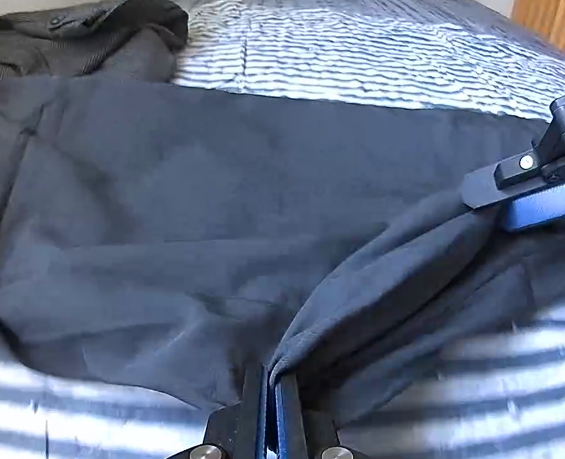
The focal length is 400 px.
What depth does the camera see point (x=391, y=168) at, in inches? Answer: About 11.5 in.
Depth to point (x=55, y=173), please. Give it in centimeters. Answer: Roughly 24.4 cm from the viewpoint.
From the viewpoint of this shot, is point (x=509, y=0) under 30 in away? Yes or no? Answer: no
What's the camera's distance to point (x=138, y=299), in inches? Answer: The depth is 7.3 in.
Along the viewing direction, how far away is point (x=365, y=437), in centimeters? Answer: It's roughly 16.2 cm from the lens.
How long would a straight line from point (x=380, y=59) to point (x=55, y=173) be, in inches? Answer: About 17.9 in, straight-line.
